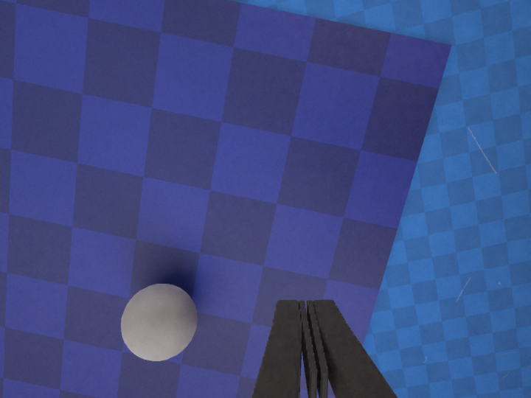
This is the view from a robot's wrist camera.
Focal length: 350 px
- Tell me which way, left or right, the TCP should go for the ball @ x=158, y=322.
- I'd say left.
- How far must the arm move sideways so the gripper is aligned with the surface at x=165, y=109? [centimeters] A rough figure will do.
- Looks like 7 centimeters to the left.
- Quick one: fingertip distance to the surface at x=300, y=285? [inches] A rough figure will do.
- It measures 3 inches.
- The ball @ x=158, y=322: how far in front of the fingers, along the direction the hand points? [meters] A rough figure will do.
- 0.04 meters along the approach axis.
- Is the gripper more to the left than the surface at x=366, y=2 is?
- yep
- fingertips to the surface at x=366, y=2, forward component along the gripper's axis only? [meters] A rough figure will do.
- Something like 0.08 meters.
